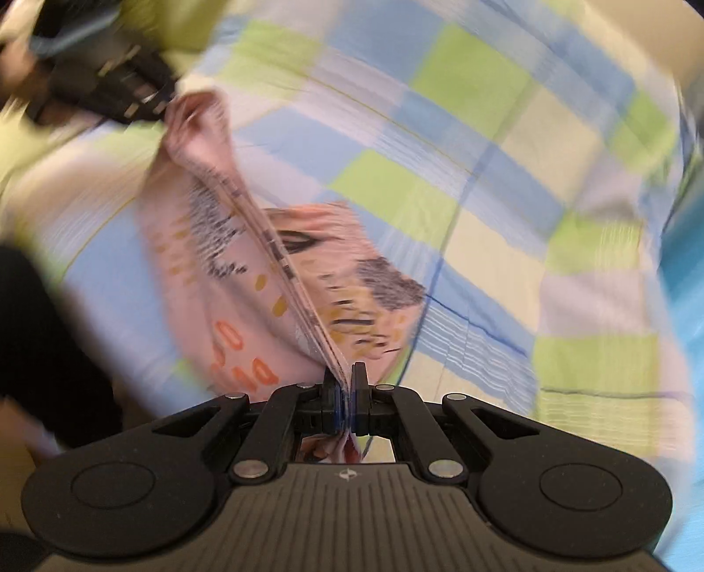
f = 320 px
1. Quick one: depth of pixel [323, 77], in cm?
49.0 cm
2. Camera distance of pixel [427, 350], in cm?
33.4 cm
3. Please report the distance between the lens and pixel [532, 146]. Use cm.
45.9 cm
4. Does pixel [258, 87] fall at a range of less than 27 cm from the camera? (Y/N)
N
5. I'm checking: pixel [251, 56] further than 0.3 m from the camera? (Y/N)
Y
